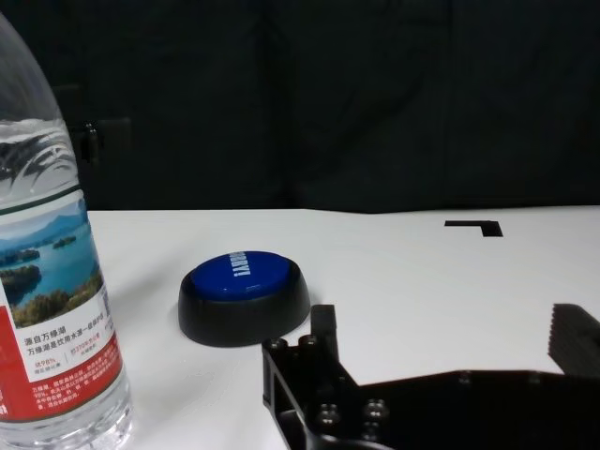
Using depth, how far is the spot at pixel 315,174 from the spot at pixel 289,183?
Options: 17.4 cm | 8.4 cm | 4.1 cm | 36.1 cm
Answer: 4.1 cm
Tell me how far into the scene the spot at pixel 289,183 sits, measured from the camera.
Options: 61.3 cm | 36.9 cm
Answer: 61.3 cm
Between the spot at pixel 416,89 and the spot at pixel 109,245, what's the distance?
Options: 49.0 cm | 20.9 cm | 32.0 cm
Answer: 32.0 cm
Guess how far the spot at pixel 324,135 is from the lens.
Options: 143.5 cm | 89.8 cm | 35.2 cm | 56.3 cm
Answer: 56.3 cm
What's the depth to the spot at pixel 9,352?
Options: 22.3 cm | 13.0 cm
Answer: 22.3 cm
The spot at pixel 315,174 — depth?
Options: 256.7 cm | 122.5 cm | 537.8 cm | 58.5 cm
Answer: 58.5 cm
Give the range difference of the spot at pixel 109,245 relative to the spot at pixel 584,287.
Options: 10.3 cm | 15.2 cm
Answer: 15.2 cm
